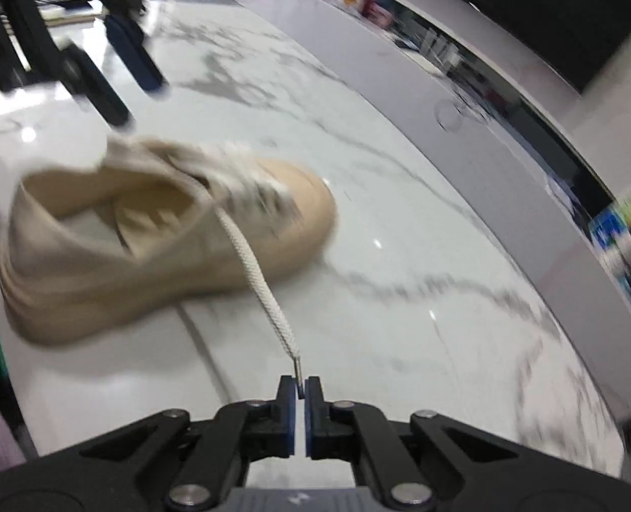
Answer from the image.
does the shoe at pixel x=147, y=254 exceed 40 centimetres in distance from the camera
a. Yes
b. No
b
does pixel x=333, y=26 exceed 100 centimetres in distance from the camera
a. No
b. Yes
b
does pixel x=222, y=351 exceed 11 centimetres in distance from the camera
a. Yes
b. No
a
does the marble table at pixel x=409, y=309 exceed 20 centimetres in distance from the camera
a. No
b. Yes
b
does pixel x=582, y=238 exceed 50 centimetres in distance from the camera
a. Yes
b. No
a
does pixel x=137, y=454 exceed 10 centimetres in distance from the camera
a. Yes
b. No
b
